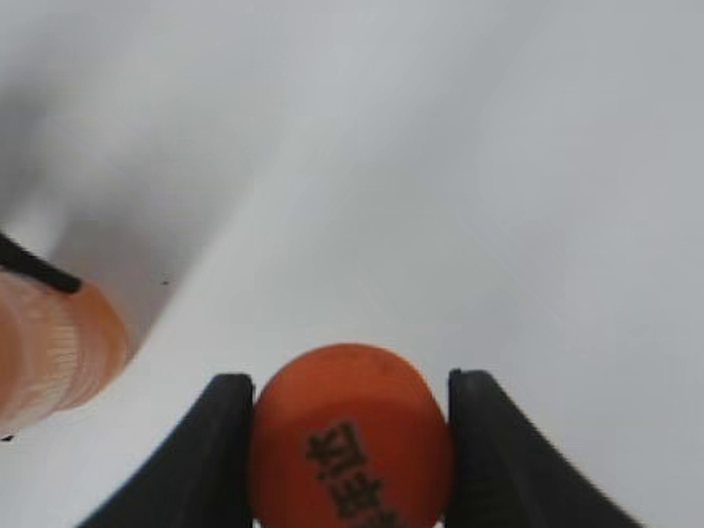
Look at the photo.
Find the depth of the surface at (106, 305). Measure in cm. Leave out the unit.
38.0
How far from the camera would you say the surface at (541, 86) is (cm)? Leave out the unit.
41.7
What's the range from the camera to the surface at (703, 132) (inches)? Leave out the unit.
16.6
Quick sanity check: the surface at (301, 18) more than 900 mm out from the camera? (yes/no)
No.
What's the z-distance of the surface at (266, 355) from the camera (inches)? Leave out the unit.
15.8
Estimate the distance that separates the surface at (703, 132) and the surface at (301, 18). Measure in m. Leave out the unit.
0.220
